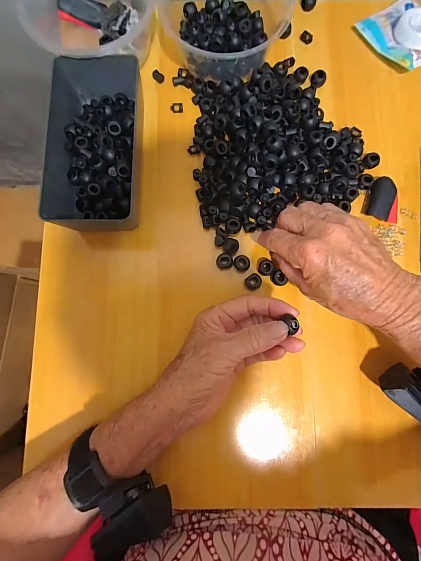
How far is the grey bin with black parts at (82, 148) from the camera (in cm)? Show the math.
Edge pixels: (97, 57), (89, 230)
True span ~ 19.2 cm
Span in the image = sqrt((97 - 89)**2 + (230 - 57)**2) = 173 px
Focal length ~ 270 px
Depth = focal length * true span / span in the image = 270 * 19.2 / 173 = 30.0 cm
